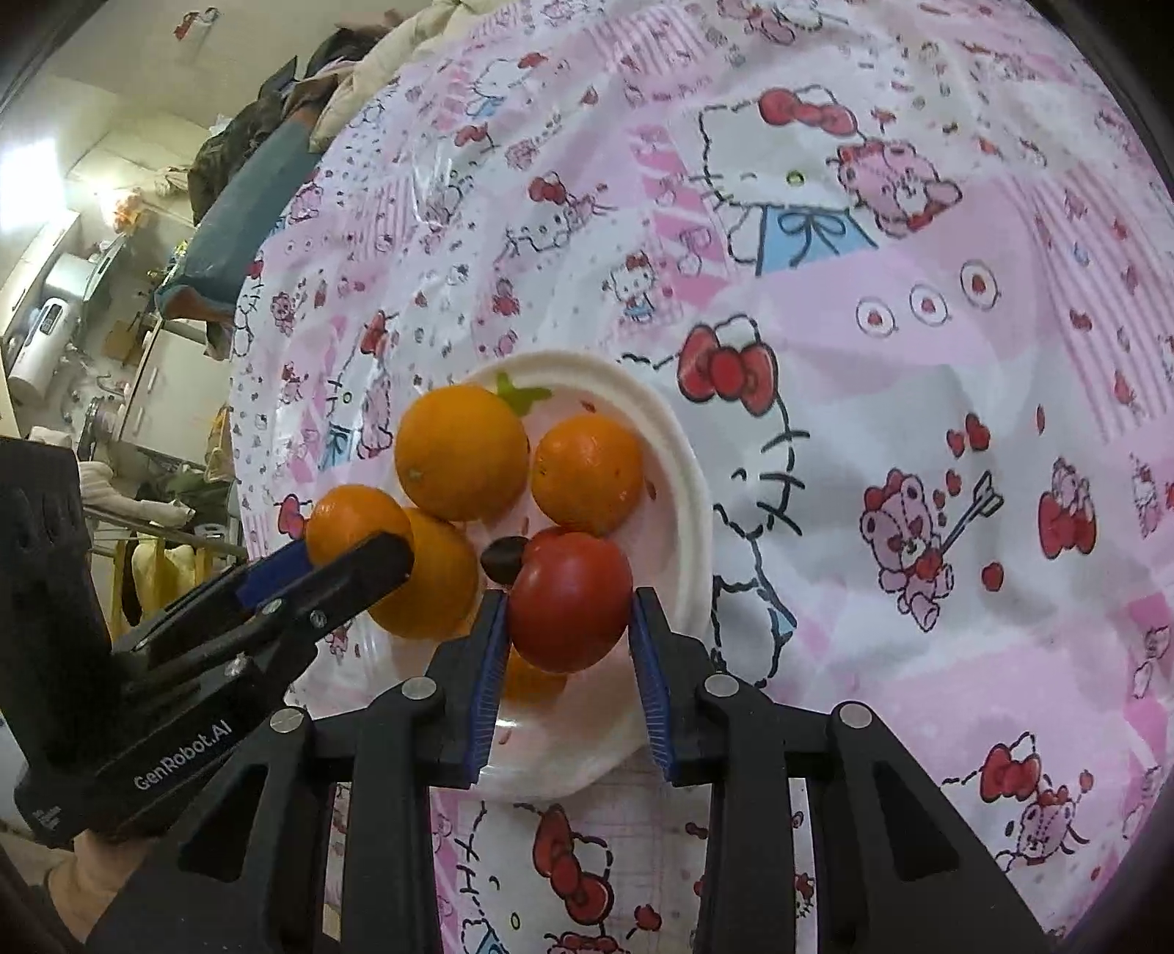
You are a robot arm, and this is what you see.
The physical width of the red tomato at pixel x=571, y=600 comes out to 3.2 cm.
Judging by eye, the red tomato at pixel x=571, y=600 is 10.8 cm from the camera.
